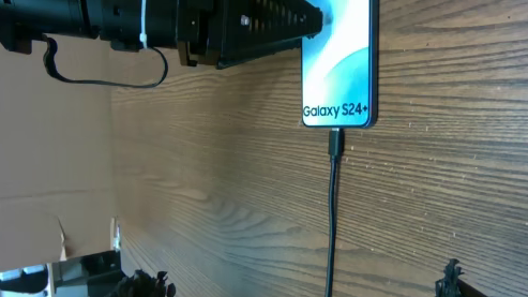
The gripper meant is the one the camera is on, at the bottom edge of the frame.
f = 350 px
### Suppose you drive the end effector forward by 13 centimetres. Would you still come up short of the phone?
Yes.

### How far apart sideways are the gripper tips and the phone, and in what direction? Report lengths in centimetres.
2.7 to the right

### in the cam frame, jaws up or down toward the phone
up

